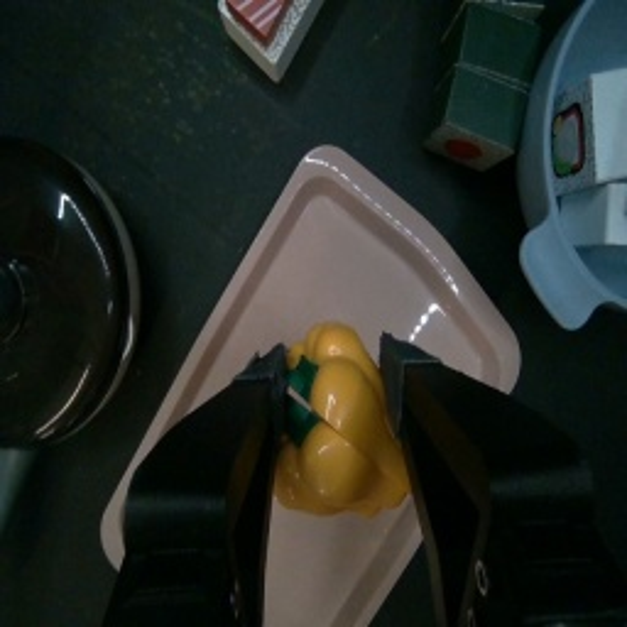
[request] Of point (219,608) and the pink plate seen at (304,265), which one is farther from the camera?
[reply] The pink plate seen at (304,265)
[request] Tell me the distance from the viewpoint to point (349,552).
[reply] 241 millimeters
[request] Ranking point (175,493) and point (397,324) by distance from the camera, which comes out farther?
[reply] Point (397,324)
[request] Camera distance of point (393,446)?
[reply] 127 millimeters
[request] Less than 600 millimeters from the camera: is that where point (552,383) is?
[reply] Yes
